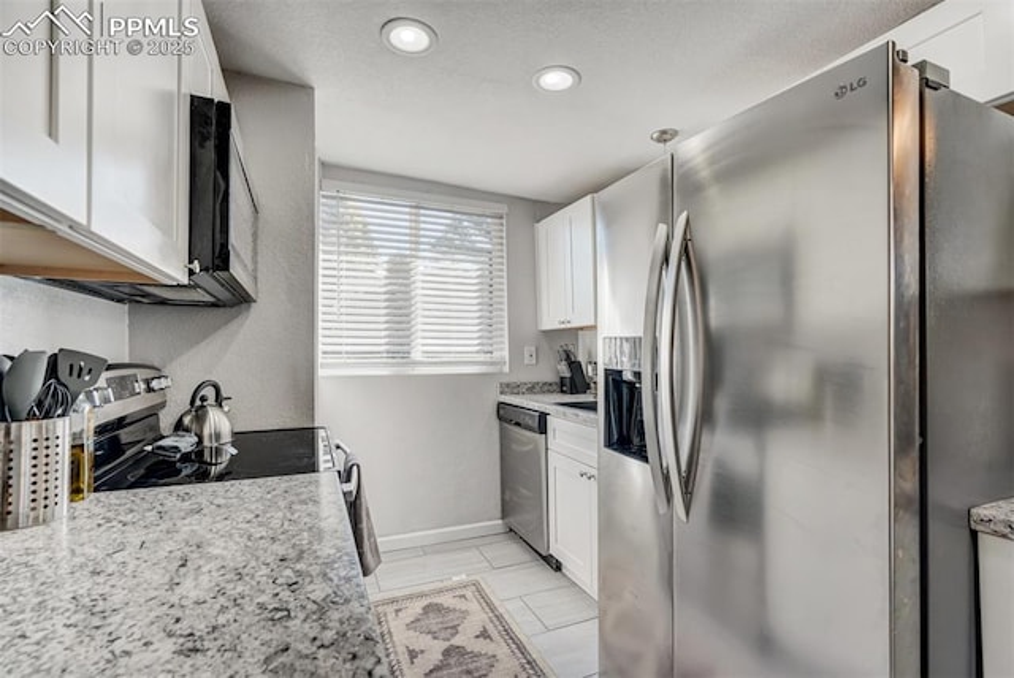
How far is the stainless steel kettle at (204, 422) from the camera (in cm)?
160.2
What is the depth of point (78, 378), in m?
0.966
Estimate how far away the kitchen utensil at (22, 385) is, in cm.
83.0
